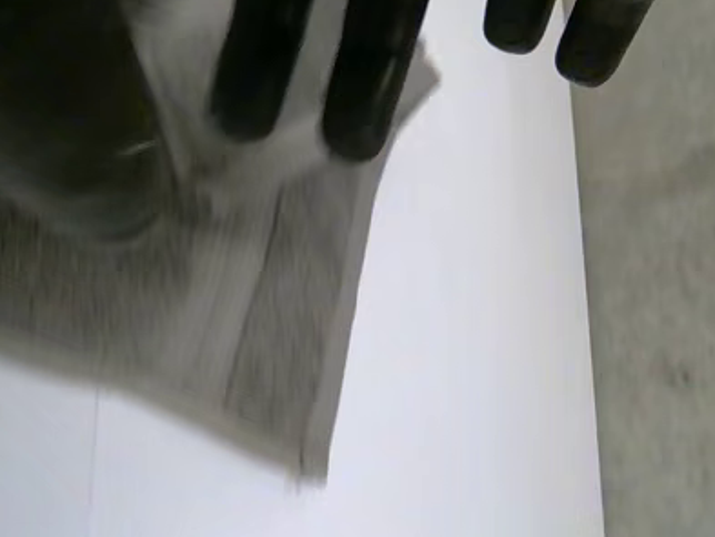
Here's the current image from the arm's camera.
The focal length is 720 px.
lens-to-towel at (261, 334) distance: 285 mm
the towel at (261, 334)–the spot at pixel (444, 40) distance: 275 mm
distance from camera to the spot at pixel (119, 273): 231 mm
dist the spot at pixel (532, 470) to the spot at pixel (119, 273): 380 mm
